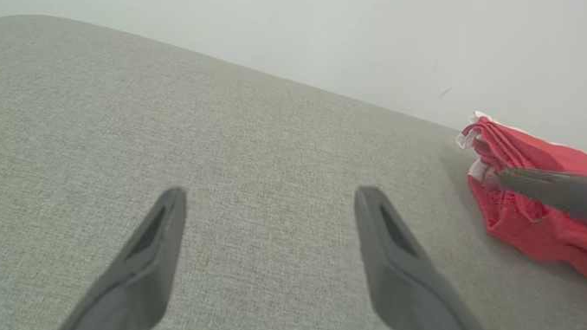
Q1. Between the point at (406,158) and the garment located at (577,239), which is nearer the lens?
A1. Looks like the garment located at (577,239).

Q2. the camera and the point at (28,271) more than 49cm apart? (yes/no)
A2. No.

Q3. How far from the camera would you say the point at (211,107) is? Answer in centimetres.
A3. About 36.9cm.

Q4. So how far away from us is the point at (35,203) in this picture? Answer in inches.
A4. About 9.0in.

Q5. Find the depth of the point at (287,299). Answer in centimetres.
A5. That's 22.8cm.

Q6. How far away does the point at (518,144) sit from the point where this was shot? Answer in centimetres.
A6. The depth is 33.5cm.

